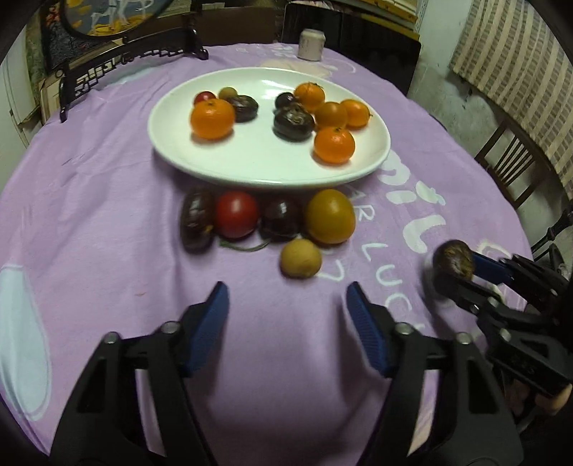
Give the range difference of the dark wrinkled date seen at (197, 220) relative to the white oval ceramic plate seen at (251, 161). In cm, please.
-6.6
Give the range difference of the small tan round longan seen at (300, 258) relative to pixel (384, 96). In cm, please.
-22.2
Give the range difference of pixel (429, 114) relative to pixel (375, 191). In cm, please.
14.8
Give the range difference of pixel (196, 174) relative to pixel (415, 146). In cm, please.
-12.5
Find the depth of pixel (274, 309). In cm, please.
12.6
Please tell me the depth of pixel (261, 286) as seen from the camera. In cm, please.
13.3
